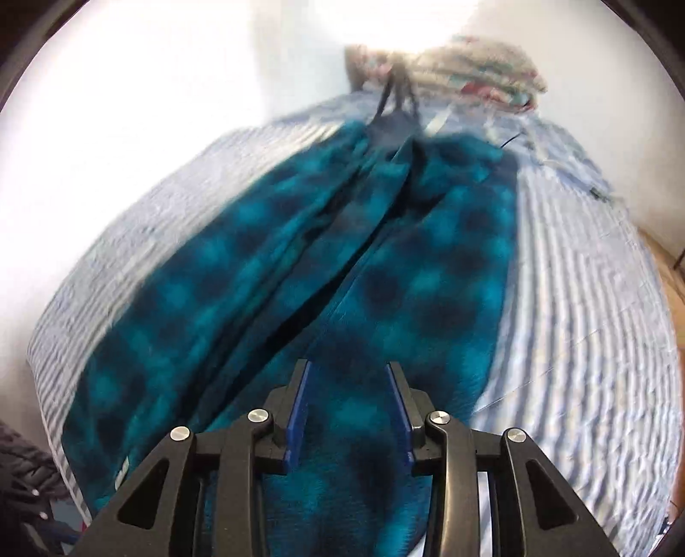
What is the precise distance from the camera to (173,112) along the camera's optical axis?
1.233 ft

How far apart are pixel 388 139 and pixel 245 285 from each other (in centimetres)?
33.6

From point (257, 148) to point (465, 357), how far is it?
51.3cm

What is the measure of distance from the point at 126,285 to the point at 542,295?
0.468m

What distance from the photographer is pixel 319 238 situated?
0.247 meters

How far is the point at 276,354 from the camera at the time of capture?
181 millimetres

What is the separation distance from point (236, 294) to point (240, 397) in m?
0.085

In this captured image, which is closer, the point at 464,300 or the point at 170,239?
the point at 464,300

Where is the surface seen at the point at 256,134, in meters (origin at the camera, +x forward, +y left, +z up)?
(0.509, 0.207, 0.384)

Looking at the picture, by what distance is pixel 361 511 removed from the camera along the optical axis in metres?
0.112

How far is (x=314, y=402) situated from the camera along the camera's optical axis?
0.158m

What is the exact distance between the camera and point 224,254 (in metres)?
0.224

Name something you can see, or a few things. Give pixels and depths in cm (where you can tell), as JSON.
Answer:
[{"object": "blue-and-white striped bedspread", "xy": [578, 279]}, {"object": "teal-and-navy checked fleece garment", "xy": [300, 279], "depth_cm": 21.8}]

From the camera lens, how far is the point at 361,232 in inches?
9.59

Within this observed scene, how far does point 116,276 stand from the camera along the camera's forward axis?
271 millimetres

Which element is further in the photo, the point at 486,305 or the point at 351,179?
the point at 351,179

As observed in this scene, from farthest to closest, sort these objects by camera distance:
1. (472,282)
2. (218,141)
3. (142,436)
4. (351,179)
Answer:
(218,141), (351,179), (472,282), (142,436)

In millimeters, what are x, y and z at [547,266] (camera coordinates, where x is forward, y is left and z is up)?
(224, -216, 36)
